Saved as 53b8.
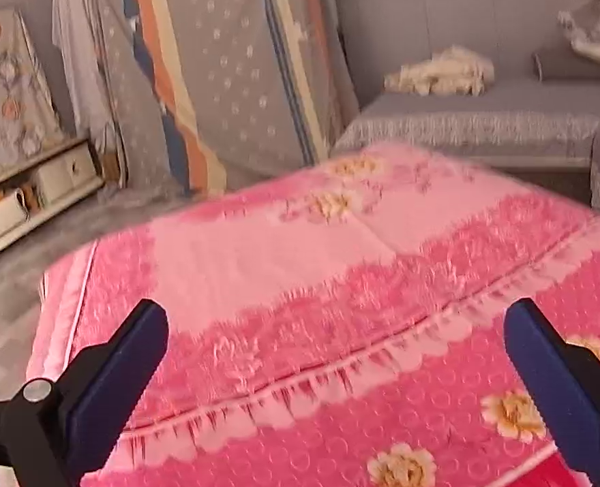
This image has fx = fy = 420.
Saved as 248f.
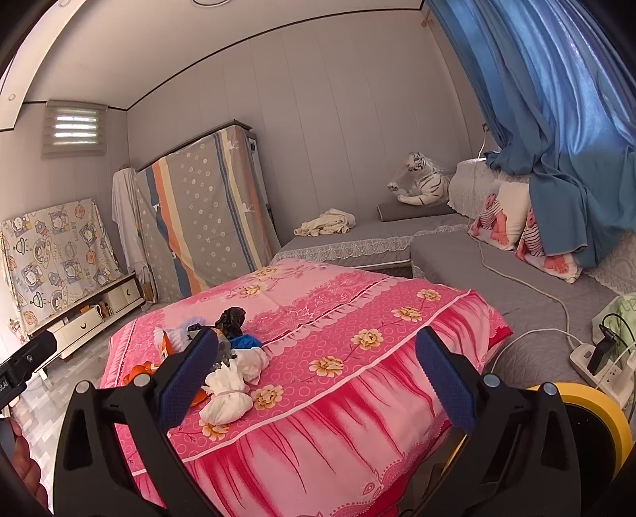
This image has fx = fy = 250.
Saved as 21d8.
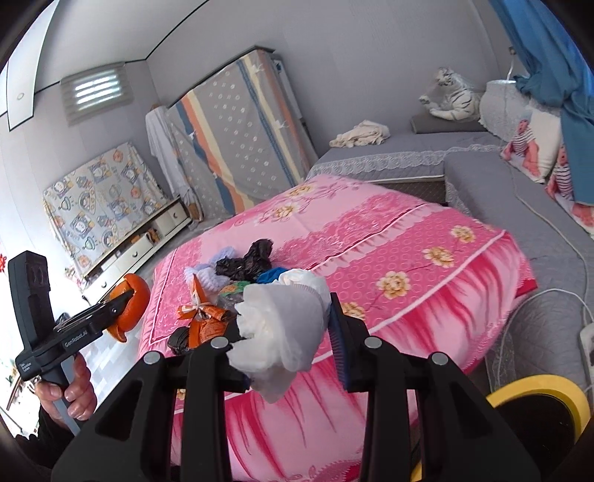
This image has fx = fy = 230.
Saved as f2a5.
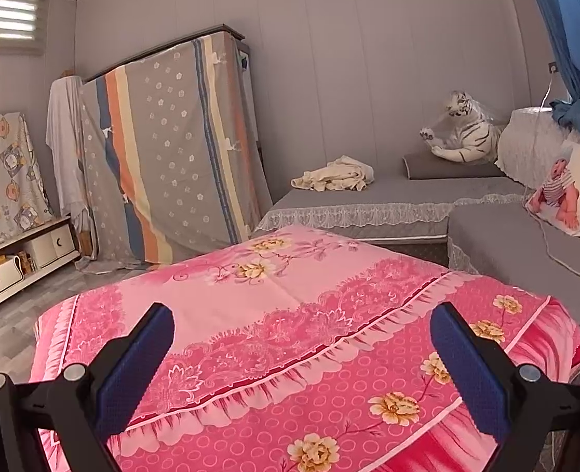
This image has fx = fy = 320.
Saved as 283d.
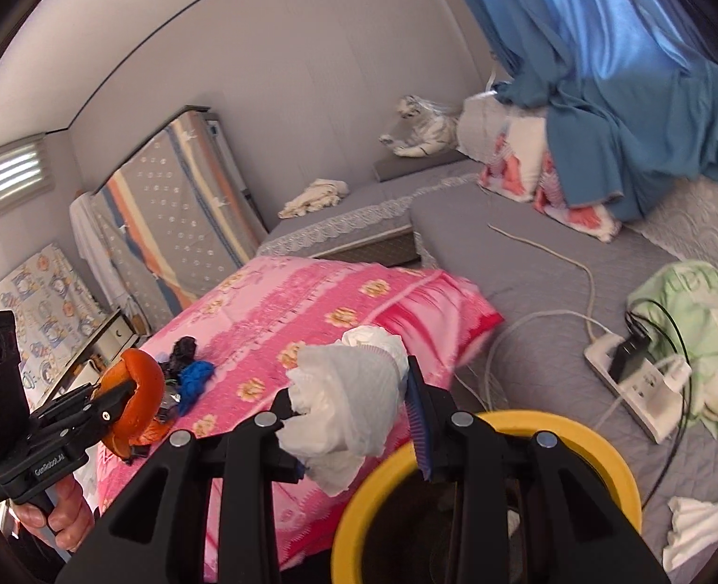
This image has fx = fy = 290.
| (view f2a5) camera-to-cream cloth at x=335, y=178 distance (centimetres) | 196 |
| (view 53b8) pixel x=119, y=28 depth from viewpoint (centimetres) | 222 |
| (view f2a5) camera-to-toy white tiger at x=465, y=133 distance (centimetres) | 189 |
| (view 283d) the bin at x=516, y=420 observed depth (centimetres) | 23 |
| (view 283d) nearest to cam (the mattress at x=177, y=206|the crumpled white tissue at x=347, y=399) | crumpled white tissue |
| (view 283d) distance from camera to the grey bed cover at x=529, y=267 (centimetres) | 60 |
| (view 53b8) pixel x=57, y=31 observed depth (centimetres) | 245 |
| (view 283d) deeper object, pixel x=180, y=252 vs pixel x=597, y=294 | pixel x=180, y=252 |
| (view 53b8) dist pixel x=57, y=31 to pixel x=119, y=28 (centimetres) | 74 |
